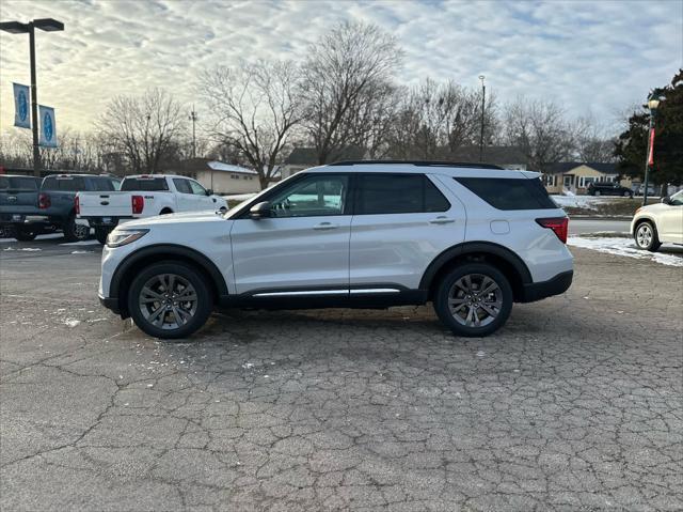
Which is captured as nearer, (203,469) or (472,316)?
(203,469)

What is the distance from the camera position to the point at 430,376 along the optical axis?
4.46 metres

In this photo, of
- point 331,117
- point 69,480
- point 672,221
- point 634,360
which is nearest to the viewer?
point 69,480

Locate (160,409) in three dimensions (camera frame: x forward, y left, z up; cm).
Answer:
(380, 132, -112)

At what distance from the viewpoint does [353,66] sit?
34.6 m

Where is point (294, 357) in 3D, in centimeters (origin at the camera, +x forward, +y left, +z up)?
(493, 45, -96)

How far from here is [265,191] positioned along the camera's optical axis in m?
5.44

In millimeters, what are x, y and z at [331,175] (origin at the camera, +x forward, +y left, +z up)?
(5492, 107, 841)

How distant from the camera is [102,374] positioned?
4.50 meters

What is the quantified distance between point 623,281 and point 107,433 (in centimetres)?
865

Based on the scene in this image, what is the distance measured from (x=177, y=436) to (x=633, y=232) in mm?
13667

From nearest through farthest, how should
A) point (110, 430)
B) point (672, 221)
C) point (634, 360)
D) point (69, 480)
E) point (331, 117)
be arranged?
point (69, 480), point (110, 430), point (634, 360), point (672, 221), point (331, 117)

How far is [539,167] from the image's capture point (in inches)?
2461

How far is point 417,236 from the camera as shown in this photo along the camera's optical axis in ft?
17.8

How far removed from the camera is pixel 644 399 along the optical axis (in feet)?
13.3

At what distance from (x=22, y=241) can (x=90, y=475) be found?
14306 millimetres

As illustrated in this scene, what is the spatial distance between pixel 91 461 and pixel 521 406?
2931 millimetres

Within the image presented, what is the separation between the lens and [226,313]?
6.57 m

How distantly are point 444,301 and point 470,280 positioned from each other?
0.36 metres

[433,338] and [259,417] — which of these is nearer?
[259,417]

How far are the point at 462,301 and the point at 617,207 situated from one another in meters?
33.4

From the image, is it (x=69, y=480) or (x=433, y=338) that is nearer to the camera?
(x=69, y=480)

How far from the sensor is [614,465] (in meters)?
3.08
